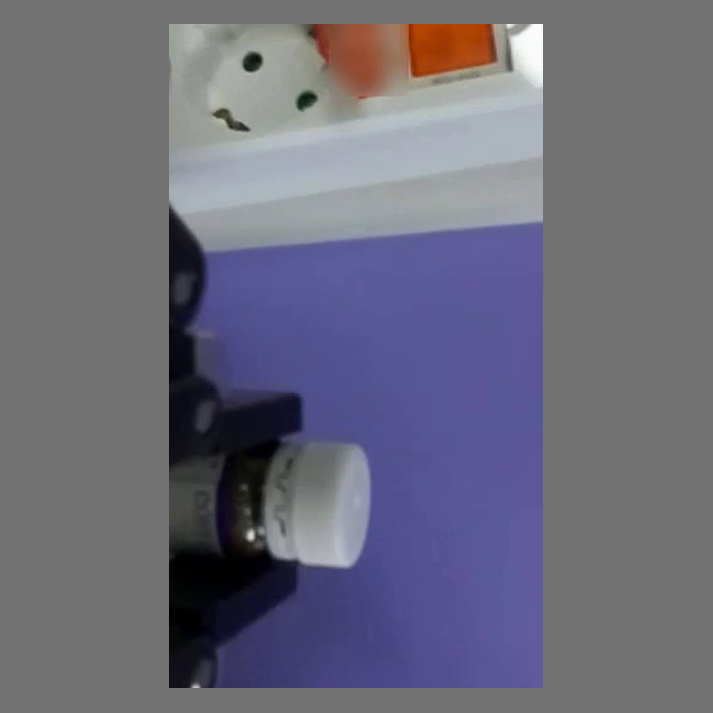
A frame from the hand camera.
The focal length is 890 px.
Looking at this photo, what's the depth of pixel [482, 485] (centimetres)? 22.8 centimetres
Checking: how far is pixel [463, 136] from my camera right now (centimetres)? 21.5 centimetres
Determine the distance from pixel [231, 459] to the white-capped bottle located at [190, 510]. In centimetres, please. 1.1 centimetres
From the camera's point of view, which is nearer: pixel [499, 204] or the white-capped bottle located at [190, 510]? the white-capped bottle located at [190, 510]
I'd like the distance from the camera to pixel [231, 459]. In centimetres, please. 16.1 centimetres
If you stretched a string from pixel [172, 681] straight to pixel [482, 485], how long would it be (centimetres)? 12.3 centimetres
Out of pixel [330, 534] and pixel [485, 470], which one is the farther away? pixel [485, 470]
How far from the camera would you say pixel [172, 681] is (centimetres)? 12.0 centimetres
